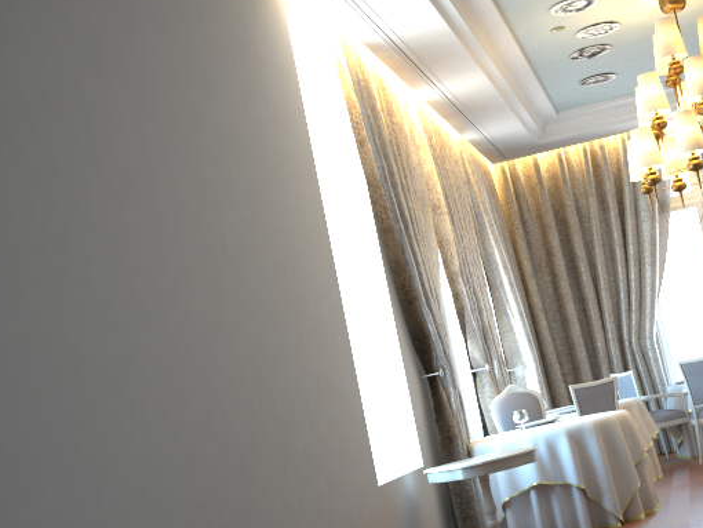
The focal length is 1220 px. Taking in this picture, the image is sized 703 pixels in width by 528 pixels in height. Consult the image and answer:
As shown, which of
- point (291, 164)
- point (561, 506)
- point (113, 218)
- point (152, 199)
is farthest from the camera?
point (561, 506)

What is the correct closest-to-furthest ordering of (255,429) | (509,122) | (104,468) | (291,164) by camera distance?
(104,468) < (255,429) < (291,164) < (509,122)

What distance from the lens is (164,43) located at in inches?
240

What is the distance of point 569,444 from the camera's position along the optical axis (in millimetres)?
9357

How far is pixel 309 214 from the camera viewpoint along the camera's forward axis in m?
7.88

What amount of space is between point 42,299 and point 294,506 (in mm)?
2418

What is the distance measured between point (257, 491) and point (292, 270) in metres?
1.69

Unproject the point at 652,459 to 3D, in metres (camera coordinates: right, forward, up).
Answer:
(3.05, 12.24, -1.99)

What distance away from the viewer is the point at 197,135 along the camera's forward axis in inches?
246

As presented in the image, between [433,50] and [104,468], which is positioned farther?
[433,50]

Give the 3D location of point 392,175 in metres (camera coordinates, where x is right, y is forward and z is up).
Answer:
(0.33, 9.81, 0.71)

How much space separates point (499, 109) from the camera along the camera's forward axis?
41.7ft

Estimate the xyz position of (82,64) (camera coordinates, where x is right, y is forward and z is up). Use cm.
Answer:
(-110, 515, 83)

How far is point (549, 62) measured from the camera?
12218 mm

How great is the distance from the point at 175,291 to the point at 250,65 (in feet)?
7.35

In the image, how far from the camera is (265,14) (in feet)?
26.0

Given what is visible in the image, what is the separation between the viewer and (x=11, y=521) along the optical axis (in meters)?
3.94

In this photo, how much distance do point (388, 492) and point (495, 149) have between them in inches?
291

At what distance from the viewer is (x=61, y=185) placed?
475 cm

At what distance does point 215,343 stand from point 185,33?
1.68m

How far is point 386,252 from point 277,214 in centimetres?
255

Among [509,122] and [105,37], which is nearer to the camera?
[105,37]

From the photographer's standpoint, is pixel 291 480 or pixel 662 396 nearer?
pixel 291 480
